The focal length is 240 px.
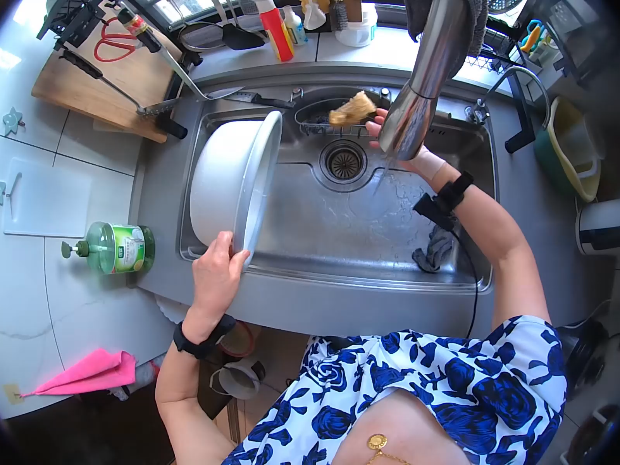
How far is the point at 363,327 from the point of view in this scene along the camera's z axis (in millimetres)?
438

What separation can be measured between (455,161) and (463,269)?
12.60 inches

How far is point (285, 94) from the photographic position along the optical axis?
19.83 inches

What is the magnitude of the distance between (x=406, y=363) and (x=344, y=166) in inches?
24.54

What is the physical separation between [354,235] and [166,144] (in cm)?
58.7

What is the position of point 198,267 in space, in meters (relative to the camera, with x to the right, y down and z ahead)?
(-0.150, 0.048, 0.295)

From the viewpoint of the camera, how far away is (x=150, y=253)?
21.67 inches

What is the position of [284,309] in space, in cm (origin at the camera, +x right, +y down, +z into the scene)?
(-5.2, 15.4, 46.0)

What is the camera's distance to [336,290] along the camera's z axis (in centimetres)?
43.5

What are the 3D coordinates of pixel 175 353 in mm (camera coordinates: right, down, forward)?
(-190, 174, 267)

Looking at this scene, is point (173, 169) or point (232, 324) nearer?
point (232, 324)

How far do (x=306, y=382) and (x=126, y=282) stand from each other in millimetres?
604

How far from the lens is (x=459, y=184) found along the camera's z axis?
0.303 metres

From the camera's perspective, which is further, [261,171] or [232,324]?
[261,171]

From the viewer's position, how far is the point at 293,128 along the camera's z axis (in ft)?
2.085

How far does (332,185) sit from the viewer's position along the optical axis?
687 millimetres

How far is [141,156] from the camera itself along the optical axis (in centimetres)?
54.0

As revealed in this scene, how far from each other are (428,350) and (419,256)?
41.1 cm

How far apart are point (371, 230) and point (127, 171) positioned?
2.407 feet

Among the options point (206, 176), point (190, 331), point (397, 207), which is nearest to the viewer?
point (190, 331)

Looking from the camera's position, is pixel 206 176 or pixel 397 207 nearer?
pixel 206 176

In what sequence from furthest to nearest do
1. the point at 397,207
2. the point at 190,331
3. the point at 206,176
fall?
the point at 397,207, the point at 206,176, the point at 190,331

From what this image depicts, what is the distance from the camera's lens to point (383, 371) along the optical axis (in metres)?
0.255
